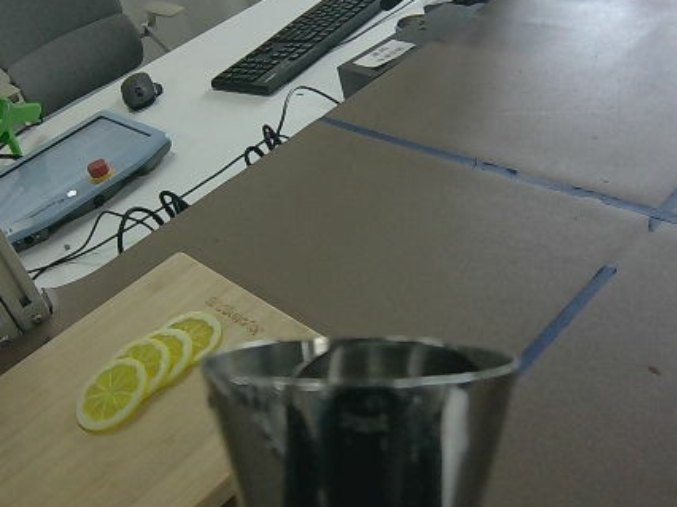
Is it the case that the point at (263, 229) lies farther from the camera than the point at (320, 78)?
No.
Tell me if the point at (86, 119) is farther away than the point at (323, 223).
Yes.
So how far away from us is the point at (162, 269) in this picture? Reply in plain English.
26.1in.
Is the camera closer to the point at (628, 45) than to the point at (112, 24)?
Yes.
